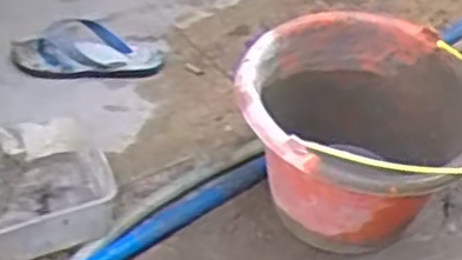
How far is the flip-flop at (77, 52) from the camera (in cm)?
129.9
